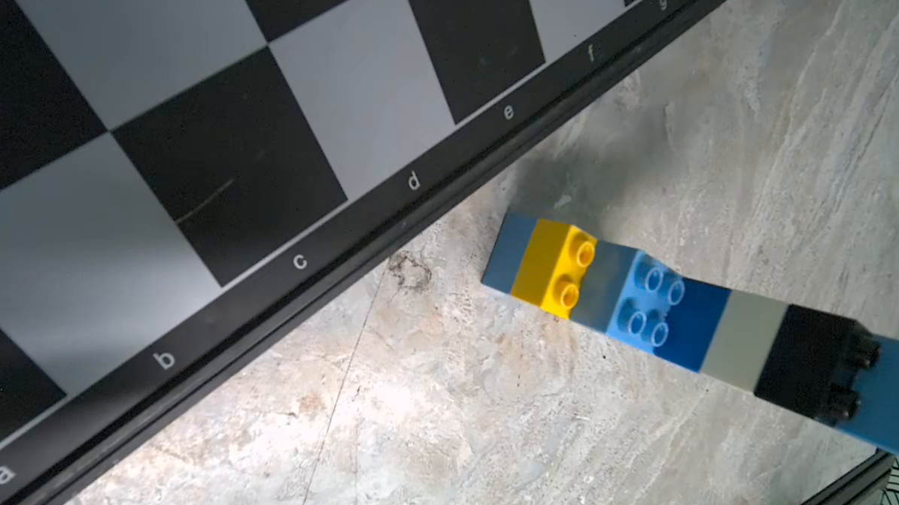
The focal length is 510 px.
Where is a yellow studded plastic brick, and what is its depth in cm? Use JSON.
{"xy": [558, 260], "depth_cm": 19.3}
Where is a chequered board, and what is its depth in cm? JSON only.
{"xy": [81, 59], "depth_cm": 10.3}
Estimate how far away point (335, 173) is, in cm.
13.5
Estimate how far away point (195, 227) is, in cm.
12.1
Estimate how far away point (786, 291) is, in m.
0.37
